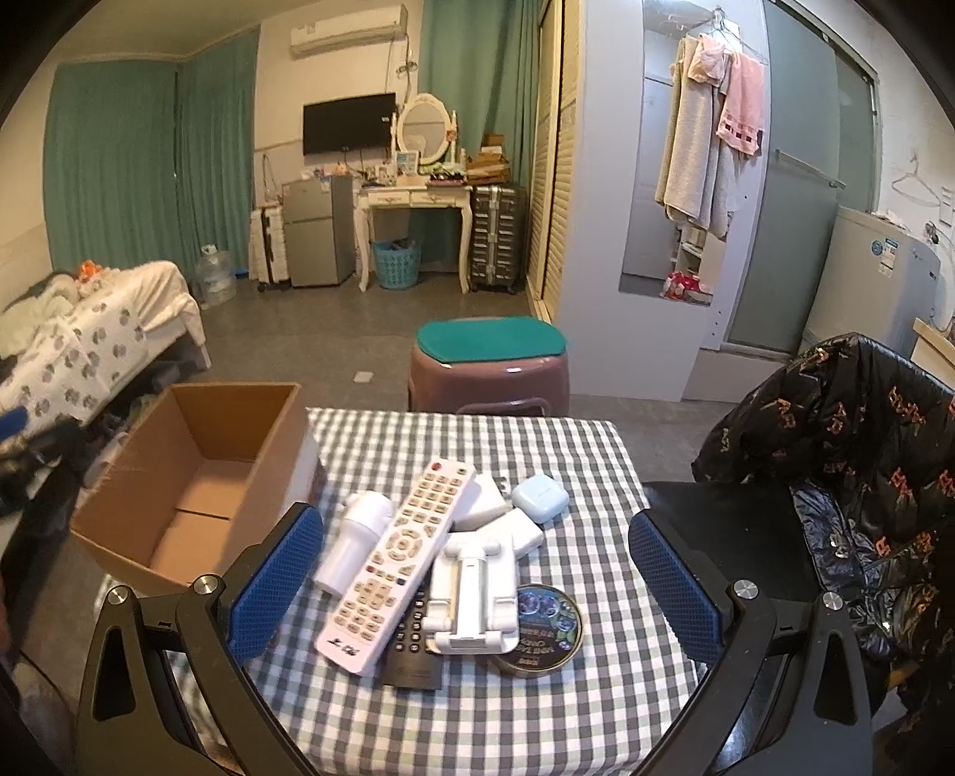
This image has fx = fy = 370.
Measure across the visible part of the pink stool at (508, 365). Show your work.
Physical size ≈ 32.9 cm
Edges: (410, 364), (568, 366)
Size in the image = √((568 − 410)² + (366 − 364)²) = 158 px
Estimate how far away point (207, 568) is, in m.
0.264
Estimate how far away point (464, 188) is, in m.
2.059
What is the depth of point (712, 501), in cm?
43.2
